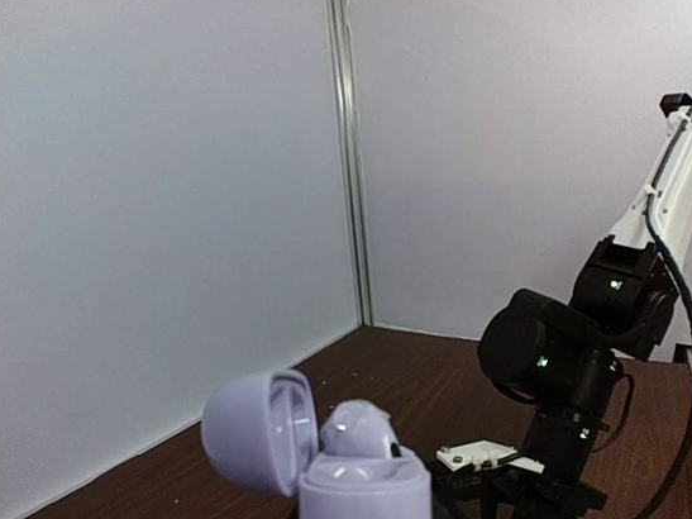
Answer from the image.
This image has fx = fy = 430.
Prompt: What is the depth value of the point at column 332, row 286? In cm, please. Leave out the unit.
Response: 94.5

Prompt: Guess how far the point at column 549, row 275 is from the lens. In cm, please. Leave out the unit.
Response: 76.8

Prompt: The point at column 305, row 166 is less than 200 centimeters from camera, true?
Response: yep

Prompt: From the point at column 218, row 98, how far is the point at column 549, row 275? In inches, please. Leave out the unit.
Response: 27.3

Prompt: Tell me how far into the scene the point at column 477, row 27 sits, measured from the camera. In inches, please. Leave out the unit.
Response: 29.3

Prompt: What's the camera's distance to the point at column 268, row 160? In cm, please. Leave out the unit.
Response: 77.9

